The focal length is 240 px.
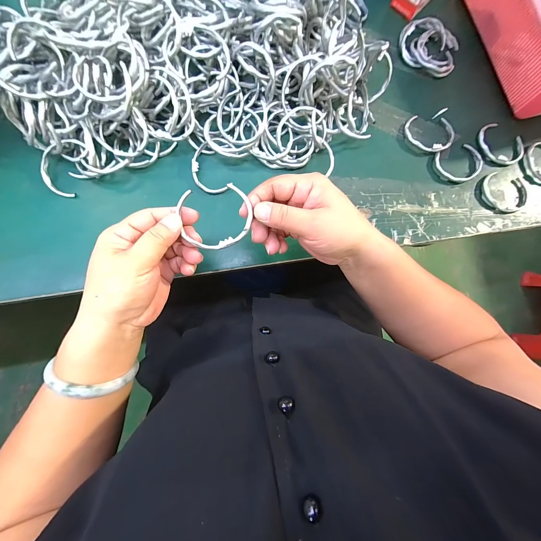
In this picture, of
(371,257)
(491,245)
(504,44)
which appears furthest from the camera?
(491,245)

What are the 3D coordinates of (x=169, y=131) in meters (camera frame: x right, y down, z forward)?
(-0.114, -0.156, 0.271)

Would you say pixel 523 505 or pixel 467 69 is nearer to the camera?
pixel 523 505

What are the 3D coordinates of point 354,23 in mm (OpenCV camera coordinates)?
(119, -349, 341)

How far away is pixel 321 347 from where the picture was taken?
202 mm

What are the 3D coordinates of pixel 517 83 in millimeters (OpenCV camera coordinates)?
(335, -254, 328)

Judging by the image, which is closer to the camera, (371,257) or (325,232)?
(325,232)

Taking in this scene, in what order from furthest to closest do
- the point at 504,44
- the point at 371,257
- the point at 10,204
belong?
1. the point at 504,44
2. the point at 10,204
3. the point at 371,257

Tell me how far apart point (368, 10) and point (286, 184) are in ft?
1.197

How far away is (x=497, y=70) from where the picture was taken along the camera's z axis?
0.345 metres

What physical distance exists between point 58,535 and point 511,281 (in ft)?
5.146

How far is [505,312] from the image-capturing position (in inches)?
43.38

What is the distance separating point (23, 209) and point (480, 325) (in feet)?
1.725

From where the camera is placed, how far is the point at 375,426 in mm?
147

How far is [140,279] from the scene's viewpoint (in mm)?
187

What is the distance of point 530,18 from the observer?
0.291m

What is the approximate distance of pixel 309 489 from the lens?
0.424ft

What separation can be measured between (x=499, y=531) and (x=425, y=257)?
47.12 inches

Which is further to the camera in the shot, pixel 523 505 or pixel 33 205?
pixel 33 205

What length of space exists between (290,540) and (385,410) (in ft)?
0.276

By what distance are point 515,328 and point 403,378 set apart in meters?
1.376

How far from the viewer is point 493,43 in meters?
0.339

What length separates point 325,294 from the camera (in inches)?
18.89
